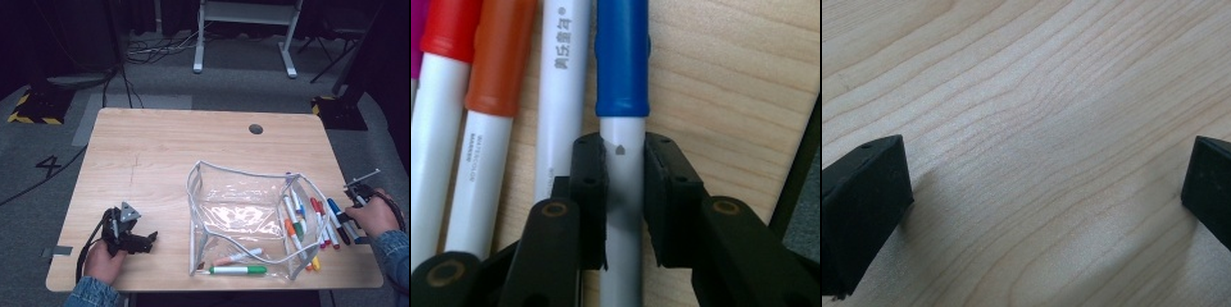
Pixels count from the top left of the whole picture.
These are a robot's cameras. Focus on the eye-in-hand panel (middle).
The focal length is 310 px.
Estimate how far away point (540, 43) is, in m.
0.108
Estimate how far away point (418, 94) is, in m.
0.098
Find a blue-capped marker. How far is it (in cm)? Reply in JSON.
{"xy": [622, 44], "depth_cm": 7.8}
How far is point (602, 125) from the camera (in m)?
0.083
